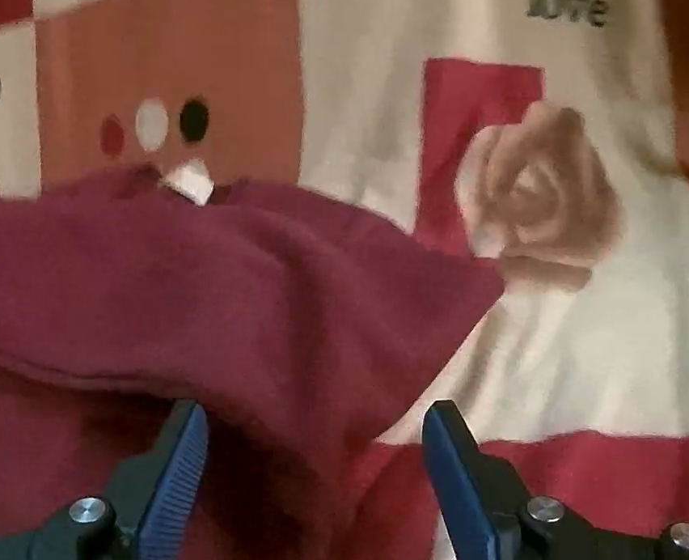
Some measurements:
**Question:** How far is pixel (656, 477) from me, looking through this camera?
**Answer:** It's about 15.8 centimetres away.

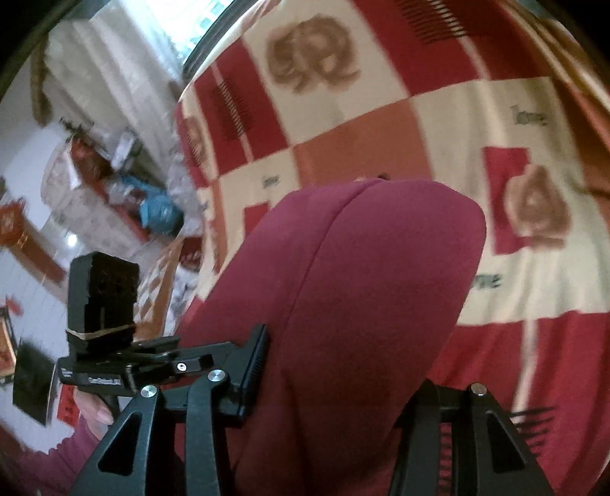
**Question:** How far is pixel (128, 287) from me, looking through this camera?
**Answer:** It's about 18.1 centimetres away.

